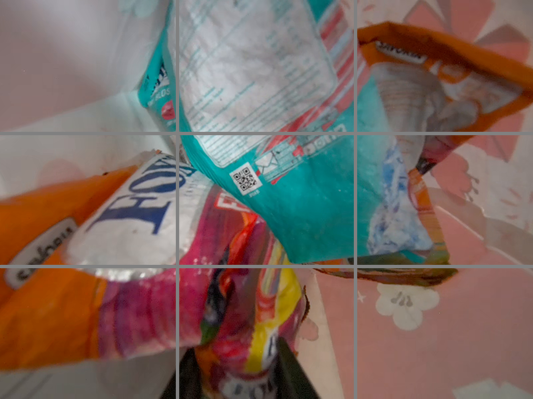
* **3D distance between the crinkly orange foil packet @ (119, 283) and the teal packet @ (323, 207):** 3 inches.
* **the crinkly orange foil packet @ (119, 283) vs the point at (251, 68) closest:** The crinkly orange foil packet @ (119, 283).
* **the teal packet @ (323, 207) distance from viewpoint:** 4 inches.
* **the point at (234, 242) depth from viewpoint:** 3 inches.
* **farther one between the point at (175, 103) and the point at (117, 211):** The point at (175, 103).
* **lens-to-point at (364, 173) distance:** 3 inches.
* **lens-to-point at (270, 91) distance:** 3 inches.
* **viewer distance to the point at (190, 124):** 4 inches.
